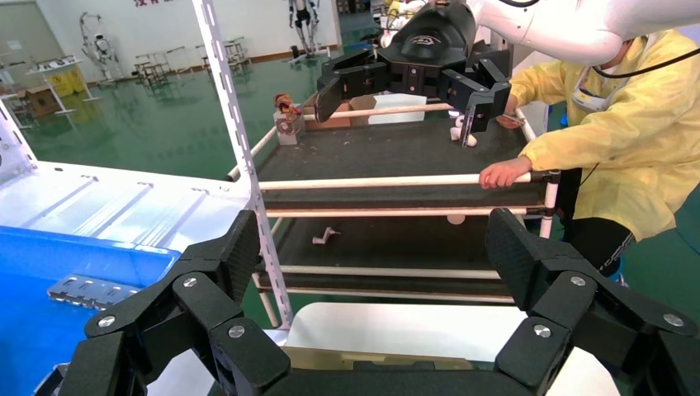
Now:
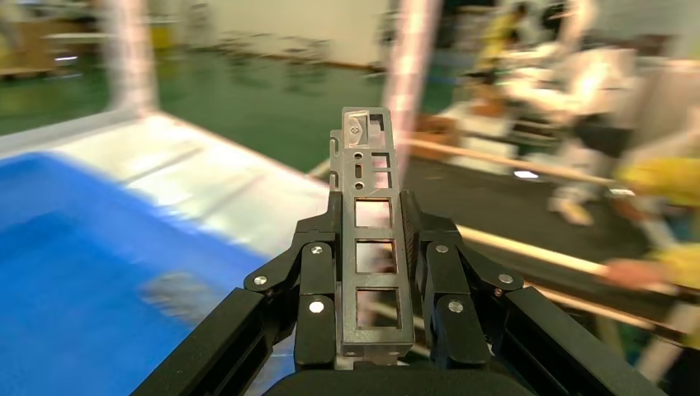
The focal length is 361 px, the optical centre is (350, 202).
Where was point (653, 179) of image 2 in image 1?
[523, 89]
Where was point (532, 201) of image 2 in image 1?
[435, 137]
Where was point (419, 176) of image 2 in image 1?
[331, 144]
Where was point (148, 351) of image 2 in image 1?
[57, 329]
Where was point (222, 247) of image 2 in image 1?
[94, 244]
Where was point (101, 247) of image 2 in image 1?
[11, 275]
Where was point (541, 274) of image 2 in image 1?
[438, 196]
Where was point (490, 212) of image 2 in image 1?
[398, 157]
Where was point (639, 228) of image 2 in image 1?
[521, 134]
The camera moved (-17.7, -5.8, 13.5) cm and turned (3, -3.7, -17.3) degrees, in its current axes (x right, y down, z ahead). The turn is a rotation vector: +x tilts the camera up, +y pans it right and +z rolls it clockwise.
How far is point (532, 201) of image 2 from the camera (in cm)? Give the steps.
Same point in image 1: (435, 137)
Lens distortion: small
Corrected for the turn = (435, 137) rotated by (-3, 3.7, 17.3) degrees = (472, 187)
Shift in x = 472 − 532 = -60 px
Pixels from centre = 472 − 350 = 122 px
Depth = (focal length × move right − pixels from centre × move ahead) ÷ shift = (361 × (-17.7) − 122 × 13.5) ÷ (-60) = (-6389.7 − 1647) ÷ (-60) = -8036.7 ÷ (-60) = 133.9 cm
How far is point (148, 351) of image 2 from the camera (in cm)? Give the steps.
Same point in image 1: (57, 329)
Lens distortion: small
Corrected for the turn = (57, 329) rotated by (-3, 3.7, 17.3) degrees = (64, 256)
Shift in y = 256 − 351 = -95 px
Pixels from centre = 256 − 202 = 54 px
Depth = (focal length × move down − pixels from centre × move ahead) ÷ shift = (361 × (-5.8) − 54 × 13.5) ÷ (-95) = (-2093.8 − 729) ÷ (-95) = -2822.8 ÷ (-95) = 29.7 cm
